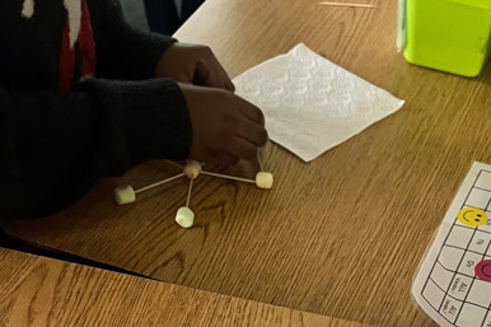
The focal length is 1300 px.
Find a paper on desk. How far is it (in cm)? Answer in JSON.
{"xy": [312, 101], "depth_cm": 145.6}
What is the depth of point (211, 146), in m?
1.339
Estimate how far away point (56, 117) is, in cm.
126.8
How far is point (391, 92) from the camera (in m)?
1.462
